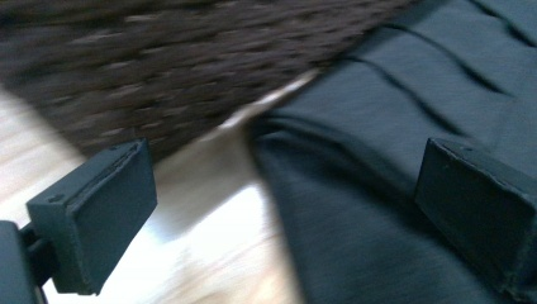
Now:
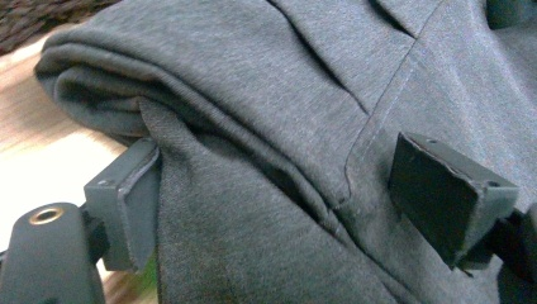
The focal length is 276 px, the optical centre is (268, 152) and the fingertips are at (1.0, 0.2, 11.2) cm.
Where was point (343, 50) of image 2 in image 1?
[454, 108]
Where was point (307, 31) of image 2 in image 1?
[424, 98]
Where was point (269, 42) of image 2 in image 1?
[397, 109]
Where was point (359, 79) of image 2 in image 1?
[471, 128]
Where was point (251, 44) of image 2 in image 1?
[386, 113]
